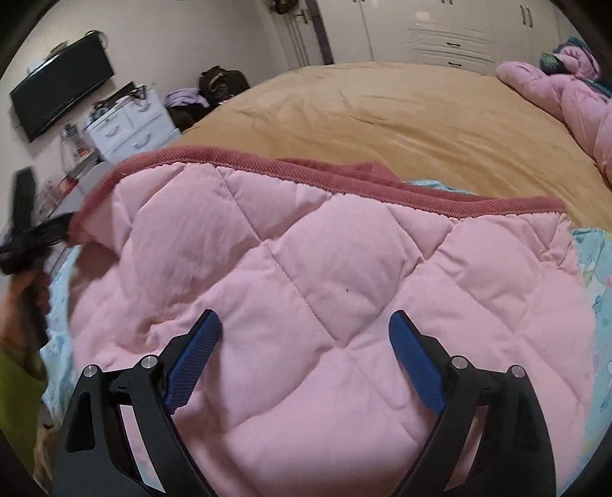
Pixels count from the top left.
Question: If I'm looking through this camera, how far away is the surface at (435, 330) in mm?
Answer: 108 millimeters

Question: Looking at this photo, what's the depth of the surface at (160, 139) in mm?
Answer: 1245 millimeters

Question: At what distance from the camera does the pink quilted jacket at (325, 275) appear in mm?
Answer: 131 millimeters

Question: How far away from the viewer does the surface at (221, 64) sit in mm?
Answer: 1742 millimeters

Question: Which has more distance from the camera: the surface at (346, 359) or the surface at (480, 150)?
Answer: The surface at (480, 150)

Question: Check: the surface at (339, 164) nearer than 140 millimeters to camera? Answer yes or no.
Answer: No

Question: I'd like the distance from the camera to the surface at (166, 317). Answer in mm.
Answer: 127 millimeters

